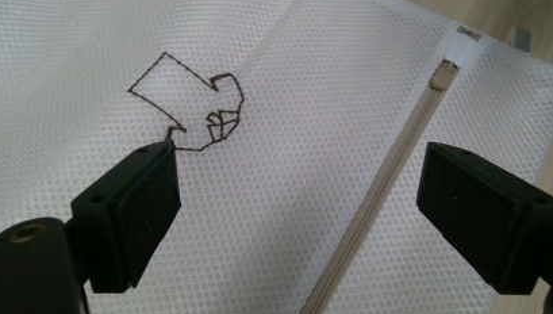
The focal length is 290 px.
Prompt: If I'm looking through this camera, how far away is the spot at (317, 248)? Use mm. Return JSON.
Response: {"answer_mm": 164}

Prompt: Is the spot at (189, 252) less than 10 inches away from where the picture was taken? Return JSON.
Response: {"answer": true}

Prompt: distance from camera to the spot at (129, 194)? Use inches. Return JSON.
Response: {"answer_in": 2.8}

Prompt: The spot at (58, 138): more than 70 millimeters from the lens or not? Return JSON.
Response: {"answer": true}

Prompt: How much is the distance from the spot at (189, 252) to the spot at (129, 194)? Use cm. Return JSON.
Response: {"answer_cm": 10.3}

